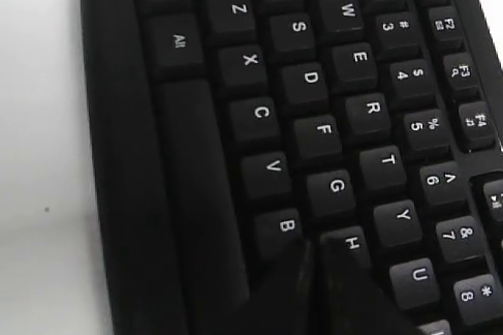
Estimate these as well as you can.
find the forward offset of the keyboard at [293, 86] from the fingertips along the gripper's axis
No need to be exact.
about 7 centimeters

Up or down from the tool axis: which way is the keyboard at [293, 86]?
up

